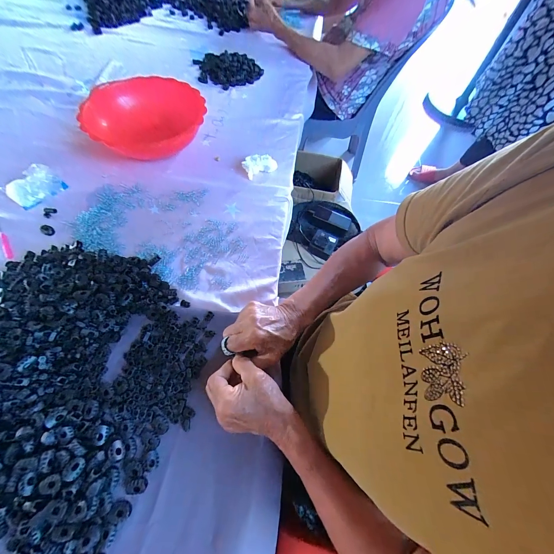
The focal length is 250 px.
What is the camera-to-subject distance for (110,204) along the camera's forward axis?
491mm

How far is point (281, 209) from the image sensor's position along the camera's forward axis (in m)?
0.518

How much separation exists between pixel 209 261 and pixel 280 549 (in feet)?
1.330

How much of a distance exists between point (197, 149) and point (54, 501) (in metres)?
0.633

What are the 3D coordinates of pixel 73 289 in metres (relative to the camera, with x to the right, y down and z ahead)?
(-0.295, 0.018, 0.366)

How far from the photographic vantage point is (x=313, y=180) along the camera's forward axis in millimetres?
1168

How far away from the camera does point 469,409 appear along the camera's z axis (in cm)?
15.4

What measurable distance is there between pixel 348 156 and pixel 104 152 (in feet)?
4.021

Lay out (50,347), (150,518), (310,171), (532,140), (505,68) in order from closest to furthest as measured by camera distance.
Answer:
(532,140)
(150,518)
(50,347)
(505,68)
(310,171)

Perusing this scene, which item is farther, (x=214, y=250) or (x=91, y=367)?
(x=214, y=250)

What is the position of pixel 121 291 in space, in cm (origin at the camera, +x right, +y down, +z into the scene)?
(-23.8, 2.3, 38.5)

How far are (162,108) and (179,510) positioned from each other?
74.0 cm

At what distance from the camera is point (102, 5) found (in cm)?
94.7

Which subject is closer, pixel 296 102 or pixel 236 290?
pixel 236 290

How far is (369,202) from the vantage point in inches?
49.72

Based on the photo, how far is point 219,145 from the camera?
608 millimetres

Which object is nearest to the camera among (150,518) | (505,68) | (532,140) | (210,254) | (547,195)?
(547,195)

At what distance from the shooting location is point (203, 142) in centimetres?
61.0

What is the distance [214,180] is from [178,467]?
1.640 ft

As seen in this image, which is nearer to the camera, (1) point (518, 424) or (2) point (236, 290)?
(1) point (518, 424)

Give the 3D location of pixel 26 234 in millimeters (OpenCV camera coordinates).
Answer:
(-451, -77, 455)

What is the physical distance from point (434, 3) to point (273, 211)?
0.681 m

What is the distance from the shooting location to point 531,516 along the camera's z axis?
4.91 inches
